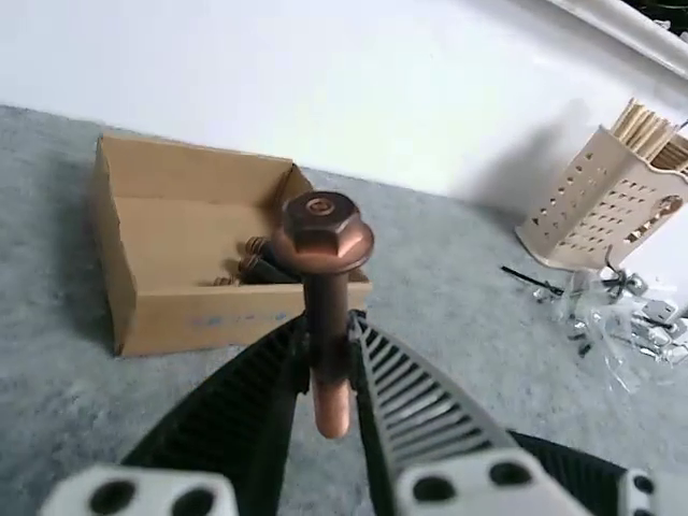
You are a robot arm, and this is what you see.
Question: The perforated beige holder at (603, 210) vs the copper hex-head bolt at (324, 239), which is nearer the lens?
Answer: The copper hex-head bolt

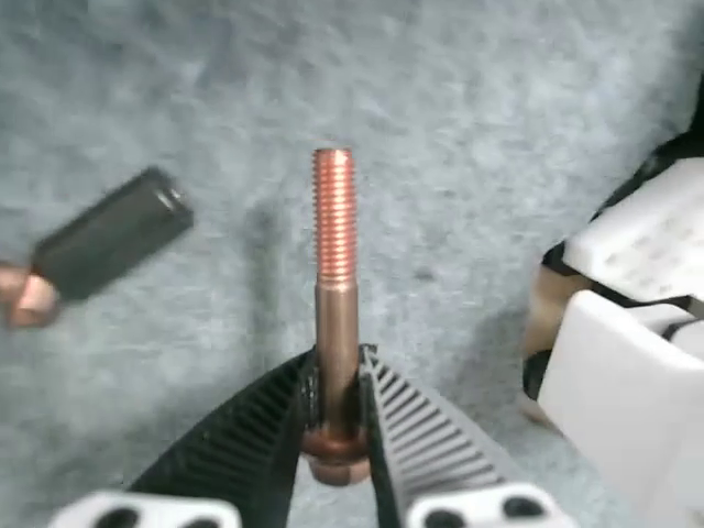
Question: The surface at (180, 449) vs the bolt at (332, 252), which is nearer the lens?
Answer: The surface at (180, 449)

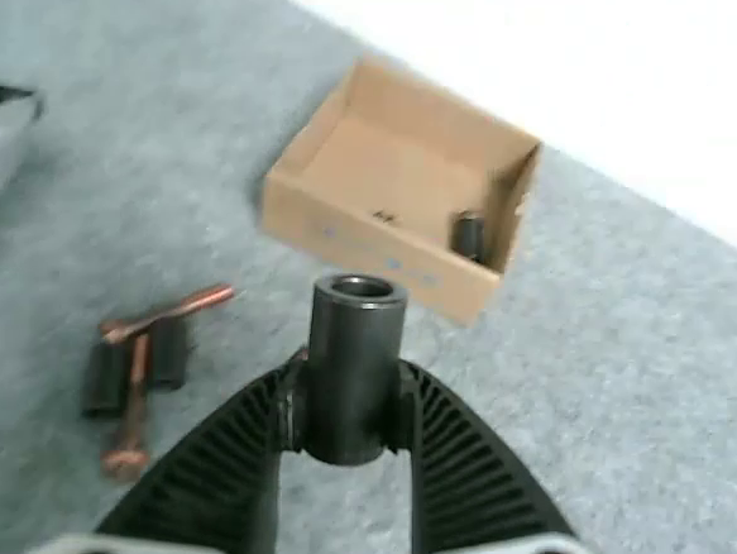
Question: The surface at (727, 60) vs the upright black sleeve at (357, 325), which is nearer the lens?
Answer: The upright black sleeve at (357, 325)

